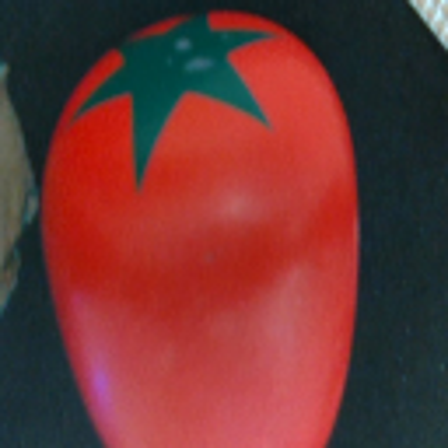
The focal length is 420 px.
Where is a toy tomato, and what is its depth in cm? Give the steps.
Position in the image: (201, 236)
Edges: (43, 229), (355, 229)
Size in the image = 355 - 43 = 312 px
Physical size ≈ 4.6 cm
Depth = focal length · physical size / size in the image = 420 · 4.6 / 312 = 6.2 cm
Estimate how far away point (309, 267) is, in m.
0.061
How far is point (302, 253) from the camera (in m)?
0.060
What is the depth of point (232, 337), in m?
0.059
